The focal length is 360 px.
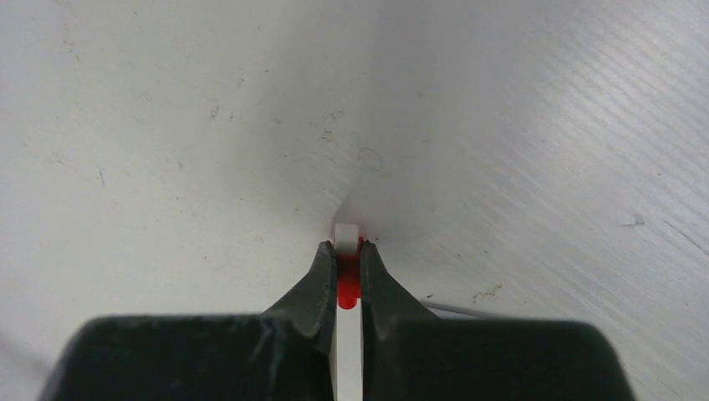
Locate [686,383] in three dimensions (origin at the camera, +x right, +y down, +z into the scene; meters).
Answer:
(0.136, 0.073, 0.147)

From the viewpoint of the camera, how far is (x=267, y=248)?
177mm

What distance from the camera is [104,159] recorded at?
0.17m

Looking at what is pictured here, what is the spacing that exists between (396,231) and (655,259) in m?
0.09

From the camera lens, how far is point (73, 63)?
14.7 cm

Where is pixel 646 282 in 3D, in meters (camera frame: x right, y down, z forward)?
(0.103, 0.028, 0.126)

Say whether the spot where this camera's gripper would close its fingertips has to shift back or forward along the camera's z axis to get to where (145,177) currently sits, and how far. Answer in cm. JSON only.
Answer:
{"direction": "forward", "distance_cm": 2.5}

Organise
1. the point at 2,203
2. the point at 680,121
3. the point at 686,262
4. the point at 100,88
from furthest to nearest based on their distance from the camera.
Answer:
the point at 2,203
the point at 100,88
the point at 686,262
the point at 680,121

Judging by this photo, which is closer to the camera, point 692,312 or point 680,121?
point 680,121

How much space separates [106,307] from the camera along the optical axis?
27.3 centimetres

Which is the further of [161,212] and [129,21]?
[161,212]

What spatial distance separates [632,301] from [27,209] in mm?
324

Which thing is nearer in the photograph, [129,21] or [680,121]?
[680,121]

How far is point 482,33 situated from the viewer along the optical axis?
9.8 centimetres

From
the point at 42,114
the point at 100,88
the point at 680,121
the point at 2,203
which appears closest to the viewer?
the point at 680,121

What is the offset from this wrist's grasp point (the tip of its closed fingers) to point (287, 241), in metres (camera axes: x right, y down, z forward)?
(-0.031, 0.000, 0.020)

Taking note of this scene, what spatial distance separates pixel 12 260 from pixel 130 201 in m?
0.17

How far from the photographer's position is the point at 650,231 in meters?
0.12

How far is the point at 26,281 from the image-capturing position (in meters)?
0.29

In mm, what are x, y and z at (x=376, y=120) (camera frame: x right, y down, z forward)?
(7, -28, 122)

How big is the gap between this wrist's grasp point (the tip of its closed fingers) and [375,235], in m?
0.01

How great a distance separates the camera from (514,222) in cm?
12.8

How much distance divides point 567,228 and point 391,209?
6.2cm

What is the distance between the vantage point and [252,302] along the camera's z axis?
0.682 feet

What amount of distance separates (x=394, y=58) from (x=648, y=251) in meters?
0.11

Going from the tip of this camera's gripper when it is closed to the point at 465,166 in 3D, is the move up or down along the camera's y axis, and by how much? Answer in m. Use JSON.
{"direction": "up", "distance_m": 0.030}

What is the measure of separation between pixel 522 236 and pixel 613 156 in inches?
1.53
